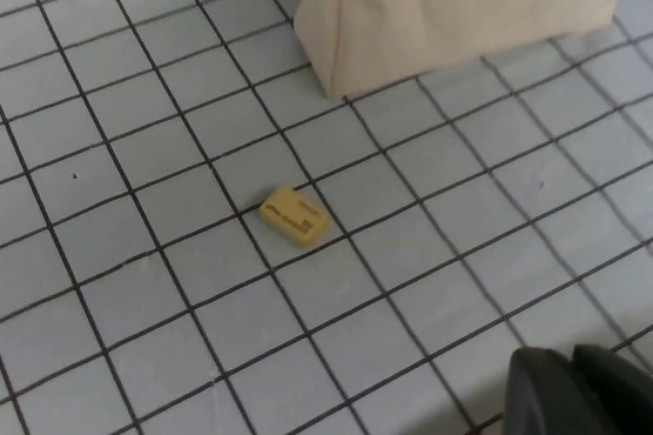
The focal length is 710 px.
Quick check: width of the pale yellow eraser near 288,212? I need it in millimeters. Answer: 26 millimeters
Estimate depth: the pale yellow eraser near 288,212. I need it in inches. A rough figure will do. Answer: 16 inches
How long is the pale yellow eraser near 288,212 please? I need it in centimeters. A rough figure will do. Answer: 4 centimeters
